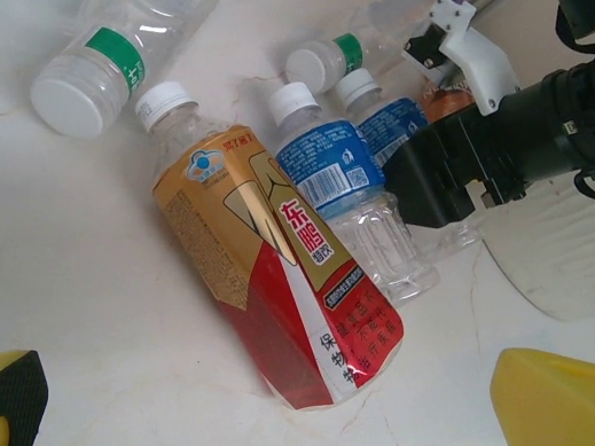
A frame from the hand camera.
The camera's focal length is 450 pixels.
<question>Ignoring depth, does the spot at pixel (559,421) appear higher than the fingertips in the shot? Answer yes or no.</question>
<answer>no</answer>
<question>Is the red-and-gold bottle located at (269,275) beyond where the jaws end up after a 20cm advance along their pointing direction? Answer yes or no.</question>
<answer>no</answer>
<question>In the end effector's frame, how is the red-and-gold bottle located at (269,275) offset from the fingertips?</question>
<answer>0.2cm right, then 4.7cm down, then 10.3cm forward</answer>
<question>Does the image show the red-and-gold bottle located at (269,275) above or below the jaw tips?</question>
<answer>above</answer>
